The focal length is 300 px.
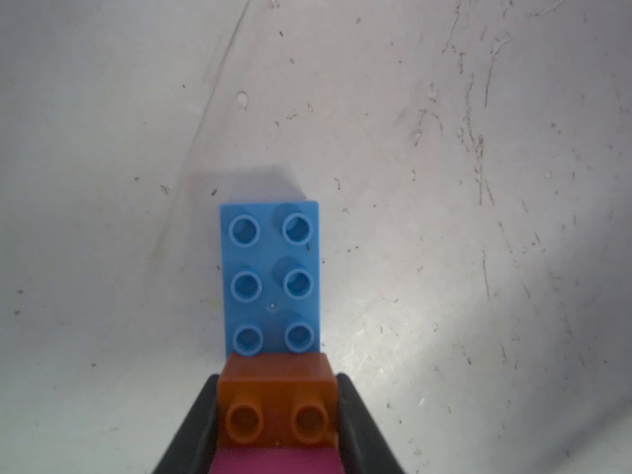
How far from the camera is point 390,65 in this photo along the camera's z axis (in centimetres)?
11.3

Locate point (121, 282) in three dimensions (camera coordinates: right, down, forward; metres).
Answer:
(-0.072, 0.016, 0.105)

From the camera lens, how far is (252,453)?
3.04 inches

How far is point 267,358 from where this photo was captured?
93mm

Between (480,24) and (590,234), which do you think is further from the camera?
(590,234)

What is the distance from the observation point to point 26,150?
0.303ft

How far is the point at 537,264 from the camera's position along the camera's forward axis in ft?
0.450

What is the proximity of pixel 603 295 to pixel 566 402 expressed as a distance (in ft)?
0.154

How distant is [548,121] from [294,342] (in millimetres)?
127

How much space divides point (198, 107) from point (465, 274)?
121 mm

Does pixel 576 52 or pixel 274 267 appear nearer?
pixel 274 267

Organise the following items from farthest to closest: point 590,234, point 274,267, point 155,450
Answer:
point 590,234 > point 155,450 > point 274,267

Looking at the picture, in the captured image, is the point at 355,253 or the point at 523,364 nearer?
the point at 355,253

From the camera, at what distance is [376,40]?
0.111m

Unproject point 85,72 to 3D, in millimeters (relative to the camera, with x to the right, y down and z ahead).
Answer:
(-79, -53, 92)

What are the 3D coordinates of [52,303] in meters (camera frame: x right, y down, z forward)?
(-0.096, 0.023, 0.101)

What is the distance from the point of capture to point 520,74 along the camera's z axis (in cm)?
12.4

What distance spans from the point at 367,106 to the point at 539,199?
0.080 metres

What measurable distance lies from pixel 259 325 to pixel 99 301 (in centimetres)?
6.2

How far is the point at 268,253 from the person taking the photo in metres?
0.094

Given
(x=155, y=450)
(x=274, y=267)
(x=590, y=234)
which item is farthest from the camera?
(x=590, y=234)

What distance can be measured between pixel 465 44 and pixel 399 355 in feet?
0.380

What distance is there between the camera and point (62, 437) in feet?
0.357
